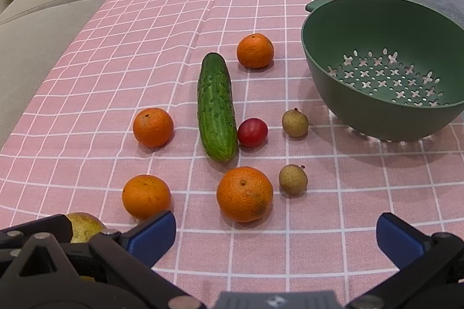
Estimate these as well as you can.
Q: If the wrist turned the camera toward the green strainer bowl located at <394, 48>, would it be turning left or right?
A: right
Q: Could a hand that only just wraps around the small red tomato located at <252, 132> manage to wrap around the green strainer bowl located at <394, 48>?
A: no
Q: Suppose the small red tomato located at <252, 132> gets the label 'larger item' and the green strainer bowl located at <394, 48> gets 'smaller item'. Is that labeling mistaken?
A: yes
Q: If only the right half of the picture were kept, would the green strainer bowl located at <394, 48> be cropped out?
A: no
